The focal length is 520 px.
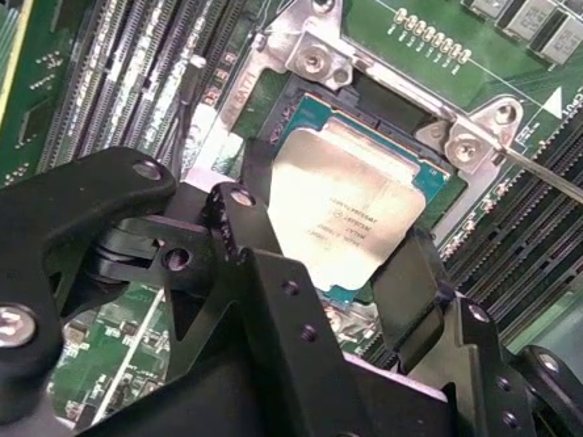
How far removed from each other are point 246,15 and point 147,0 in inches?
0.96

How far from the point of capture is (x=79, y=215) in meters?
0.09

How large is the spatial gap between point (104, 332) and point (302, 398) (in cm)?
14.4

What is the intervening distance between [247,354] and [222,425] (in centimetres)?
1.4

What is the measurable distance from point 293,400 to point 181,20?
103mm

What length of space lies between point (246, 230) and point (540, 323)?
0.400 ft

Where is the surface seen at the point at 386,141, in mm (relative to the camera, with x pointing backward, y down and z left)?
(-140, -21, -26)

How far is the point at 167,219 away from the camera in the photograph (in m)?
0.11

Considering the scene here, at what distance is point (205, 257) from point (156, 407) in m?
0.05

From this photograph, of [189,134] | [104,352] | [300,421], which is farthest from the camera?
[104,352]

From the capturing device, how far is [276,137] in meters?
0.14

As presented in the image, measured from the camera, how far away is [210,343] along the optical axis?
94 millimetres

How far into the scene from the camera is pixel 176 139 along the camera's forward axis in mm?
148

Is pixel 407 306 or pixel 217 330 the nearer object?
pixel 217 330

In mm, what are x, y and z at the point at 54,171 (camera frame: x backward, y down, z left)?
(-93, -8, 42)

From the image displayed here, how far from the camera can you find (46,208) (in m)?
0.08

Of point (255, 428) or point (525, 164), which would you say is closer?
point (255, 428)

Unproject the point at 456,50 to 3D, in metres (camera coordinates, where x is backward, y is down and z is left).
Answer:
(-0.133, -0.043, -0.042)

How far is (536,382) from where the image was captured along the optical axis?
104 mm

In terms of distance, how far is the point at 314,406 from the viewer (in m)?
0.07

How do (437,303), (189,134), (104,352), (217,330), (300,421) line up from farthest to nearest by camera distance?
(104,352) → (189,134) → (437,303) → (217,330) → (300,421)

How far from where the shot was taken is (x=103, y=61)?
13.7 cm

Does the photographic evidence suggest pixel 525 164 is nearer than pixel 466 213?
Yes
